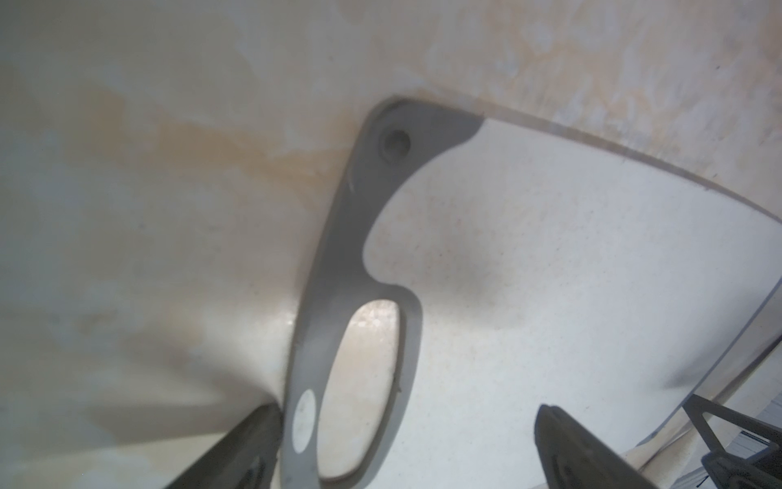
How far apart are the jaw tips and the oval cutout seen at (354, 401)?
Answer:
roughly 1.7 cm
